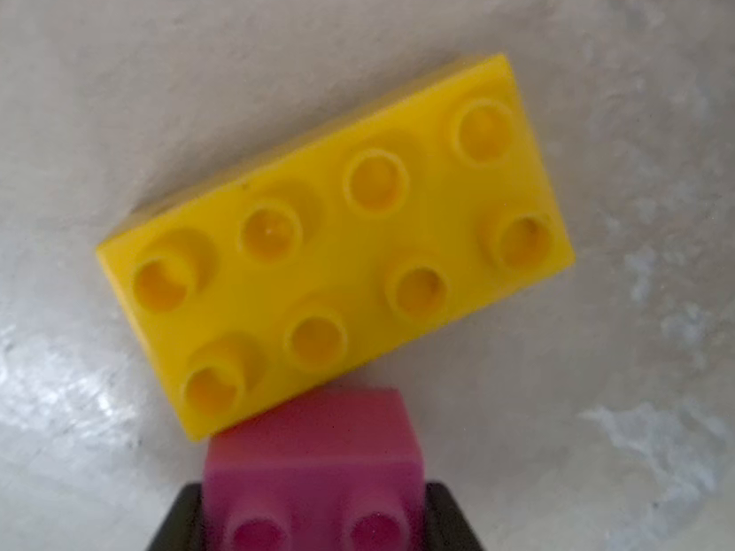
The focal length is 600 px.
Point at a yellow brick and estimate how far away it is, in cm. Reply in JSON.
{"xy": [390, 223], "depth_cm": 8.7}
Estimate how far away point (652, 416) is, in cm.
11.9
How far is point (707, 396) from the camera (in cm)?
11.9
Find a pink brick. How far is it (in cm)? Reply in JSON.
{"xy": [313, 474], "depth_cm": 8.4}
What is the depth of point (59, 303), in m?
0.11
